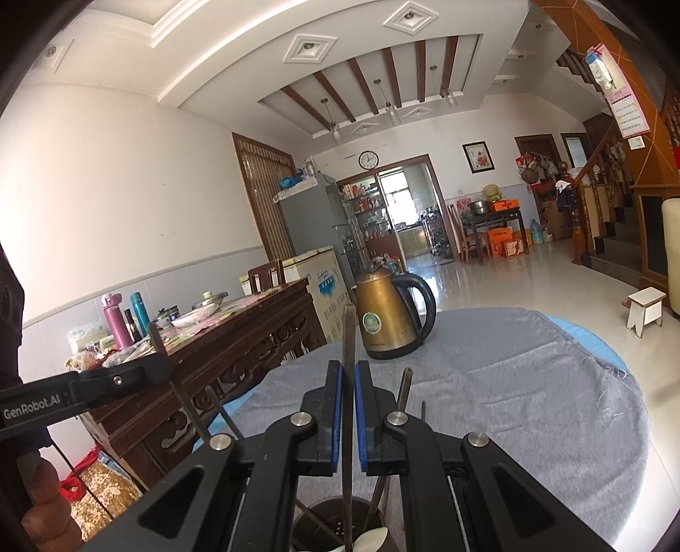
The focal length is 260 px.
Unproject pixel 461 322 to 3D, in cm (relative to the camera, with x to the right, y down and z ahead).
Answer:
(32.9, 6.4, 68.5)

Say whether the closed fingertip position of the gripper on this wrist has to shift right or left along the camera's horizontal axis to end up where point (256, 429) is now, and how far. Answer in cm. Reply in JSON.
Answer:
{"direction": "left", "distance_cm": 18.8}

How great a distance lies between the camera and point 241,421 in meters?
0.517

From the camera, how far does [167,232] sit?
152.4cm

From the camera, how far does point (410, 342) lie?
614mm

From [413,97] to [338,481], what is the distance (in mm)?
4520

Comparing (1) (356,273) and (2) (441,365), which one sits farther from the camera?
(1) (356,273)

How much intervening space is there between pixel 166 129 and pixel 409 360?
99.09 inches

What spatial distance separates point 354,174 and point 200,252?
3575 millimetres

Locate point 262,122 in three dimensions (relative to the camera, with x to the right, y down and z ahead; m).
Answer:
(-1.061, -2.270, 2.661)

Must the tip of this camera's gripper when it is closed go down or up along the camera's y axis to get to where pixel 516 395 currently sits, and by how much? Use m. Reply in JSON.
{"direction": "down", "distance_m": 0.121}

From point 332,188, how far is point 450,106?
6.504ft

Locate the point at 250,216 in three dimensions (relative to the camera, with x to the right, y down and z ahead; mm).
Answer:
(-1012, -898, 2589)

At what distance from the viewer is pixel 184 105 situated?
1.628 meters

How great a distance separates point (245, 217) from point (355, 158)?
287.3 cm

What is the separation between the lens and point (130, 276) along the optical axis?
46.82 inches

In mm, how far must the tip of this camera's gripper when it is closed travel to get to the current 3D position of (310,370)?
601

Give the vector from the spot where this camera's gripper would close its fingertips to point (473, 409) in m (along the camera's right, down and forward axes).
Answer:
(0.205, 0.140, 0.228)

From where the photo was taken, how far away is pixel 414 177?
443.4 cm

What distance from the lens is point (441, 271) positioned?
399.1cm

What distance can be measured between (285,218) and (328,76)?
1897mm

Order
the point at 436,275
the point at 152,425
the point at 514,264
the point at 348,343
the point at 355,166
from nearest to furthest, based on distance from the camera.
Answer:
the point at 348,343
the point at 152,425
the point at 514,264
the point at 436,275
the point at 355,166

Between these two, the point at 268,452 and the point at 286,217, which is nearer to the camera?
the point at 268,452

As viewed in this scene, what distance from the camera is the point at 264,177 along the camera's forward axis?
9.882 ft

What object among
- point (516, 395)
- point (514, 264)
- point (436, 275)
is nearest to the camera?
point (516, 395)

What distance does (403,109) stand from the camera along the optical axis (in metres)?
3.335

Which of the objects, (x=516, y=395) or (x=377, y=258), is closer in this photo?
(x=516, y=395)
